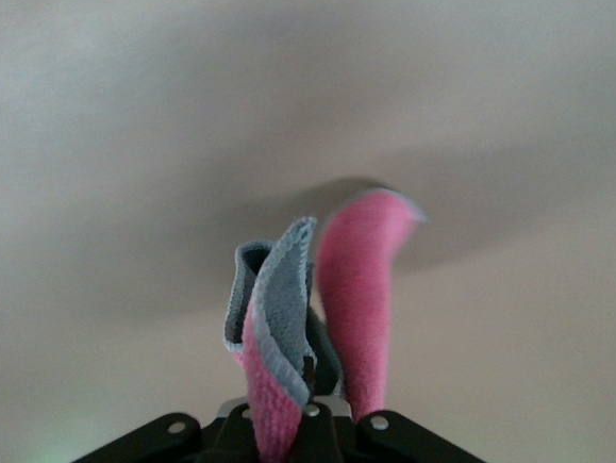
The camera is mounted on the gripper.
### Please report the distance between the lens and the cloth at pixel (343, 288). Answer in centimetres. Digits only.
25.6

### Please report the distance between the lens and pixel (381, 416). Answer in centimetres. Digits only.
11.1

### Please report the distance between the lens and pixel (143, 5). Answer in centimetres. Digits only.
24.7

